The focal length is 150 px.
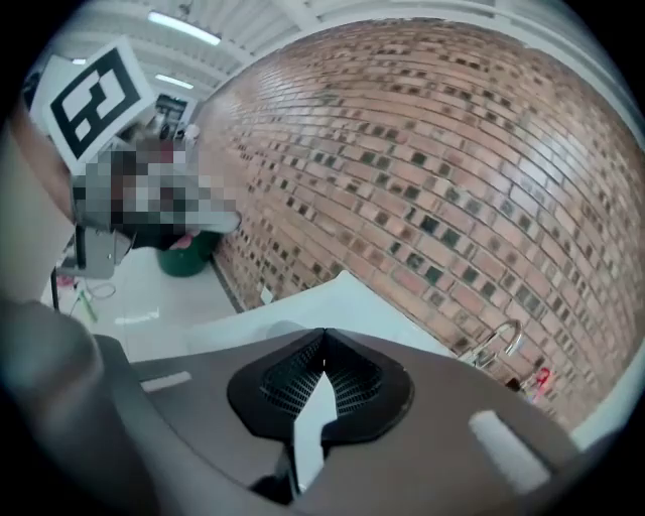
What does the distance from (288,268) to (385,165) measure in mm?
612

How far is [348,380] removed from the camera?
69 millimetres

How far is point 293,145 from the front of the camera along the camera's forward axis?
0.697 metres

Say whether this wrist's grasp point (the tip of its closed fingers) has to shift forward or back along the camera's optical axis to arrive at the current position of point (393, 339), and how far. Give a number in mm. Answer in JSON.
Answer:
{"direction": "forward", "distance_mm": 279}

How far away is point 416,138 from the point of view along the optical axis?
39.9cm

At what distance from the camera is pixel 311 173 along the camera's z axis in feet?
2.094

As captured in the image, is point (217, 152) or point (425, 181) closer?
point (425, 181)

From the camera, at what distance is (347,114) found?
20.81 inches

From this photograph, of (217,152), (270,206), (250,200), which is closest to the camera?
(270,206)

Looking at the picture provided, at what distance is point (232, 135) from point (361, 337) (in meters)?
1.870

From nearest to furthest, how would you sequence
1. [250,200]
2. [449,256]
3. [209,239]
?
[449,256]
[250,200]
[209,239]

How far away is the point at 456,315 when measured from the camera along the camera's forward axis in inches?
14.40

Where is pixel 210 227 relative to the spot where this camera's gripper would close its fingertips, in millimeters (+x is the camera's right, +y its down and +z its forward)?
(-99, -77, 13)

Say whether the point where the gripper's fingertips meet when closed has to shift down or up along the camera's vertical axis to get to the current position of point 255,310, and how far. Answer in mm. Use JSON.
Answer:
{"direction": "down", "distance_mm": 57}

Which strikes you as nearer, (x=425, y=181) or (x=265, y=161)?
(x=425, y=181)

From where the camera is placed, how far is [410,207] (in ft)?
1.430

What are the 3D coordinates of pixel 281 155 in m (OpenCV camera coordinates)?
(-0.240, -0.544, 0.745)

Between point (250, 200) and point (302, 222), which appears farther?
point (250, 200)

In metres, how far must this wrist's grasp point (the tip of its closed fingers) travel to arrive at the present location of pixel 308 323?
0.236

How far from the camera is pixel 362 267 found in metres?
0.534

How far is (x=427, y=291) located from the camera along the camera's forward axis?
0.417 meters

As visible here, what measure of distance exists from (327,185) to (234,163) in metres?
1.025

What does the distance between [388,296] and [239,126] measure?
180.1 centimetres

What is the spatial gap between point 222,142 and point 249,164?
3.073 ft

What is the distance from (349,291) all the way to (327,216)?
1.019 ft

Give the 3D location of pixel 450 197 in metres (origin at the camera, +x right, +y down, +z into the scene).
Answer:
(0.386, -0.170, 0.365)

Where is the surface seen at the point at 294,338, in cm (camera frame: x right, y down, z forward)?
(-1.9, 5.4, 8.6)
